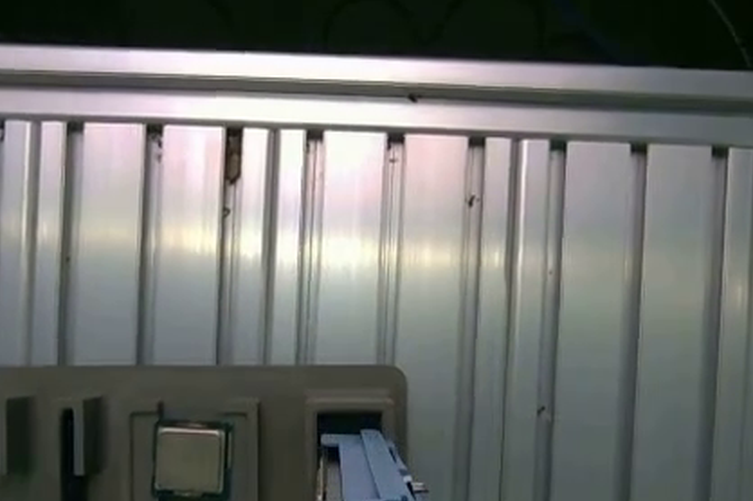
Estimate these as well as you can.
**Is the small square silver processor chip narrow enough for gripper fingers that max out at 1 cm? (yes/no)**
No

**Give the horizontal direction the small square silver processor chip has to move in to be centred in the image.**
Right

